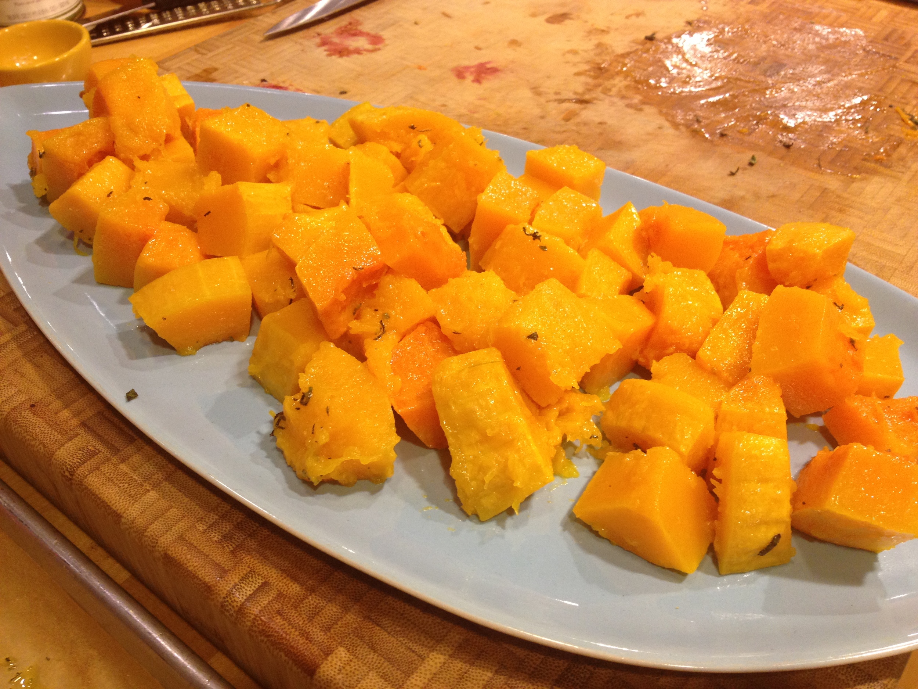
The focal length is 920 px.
The object referred to as the orange squash cube located at (489, 434) is roughly 4 cm long.
The physical width of the orange squash cube located at (489, 434) comes out to 2 cm.
The orange squash cube located at (489, 434) is at a depth of 21 cm.
